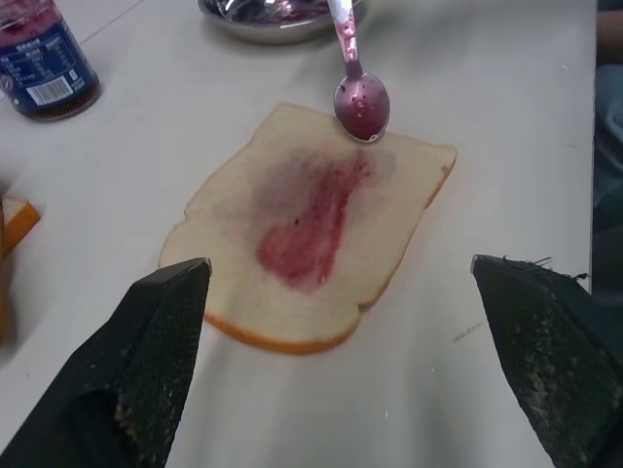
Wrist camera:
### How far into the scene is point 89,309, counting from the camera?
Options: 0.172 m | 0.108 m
0.172 m

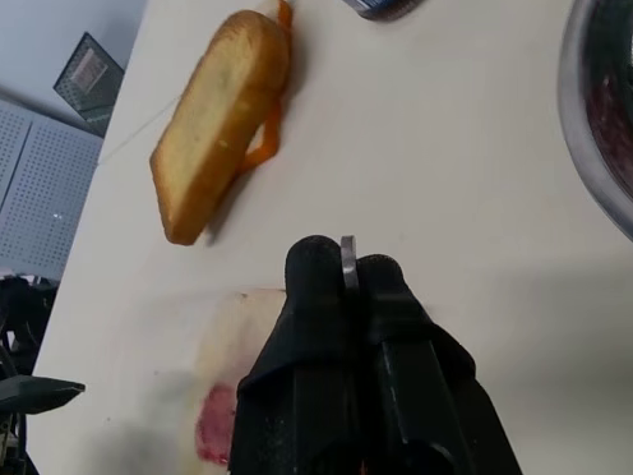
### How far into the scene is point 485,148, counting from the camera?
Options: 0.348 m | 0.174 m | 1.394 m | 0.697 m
0.174 m

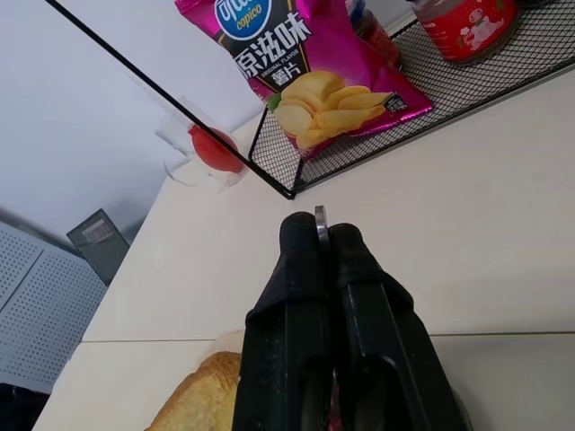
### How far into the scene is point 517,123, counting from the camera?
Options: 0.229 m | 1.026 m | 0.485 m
0.229 m

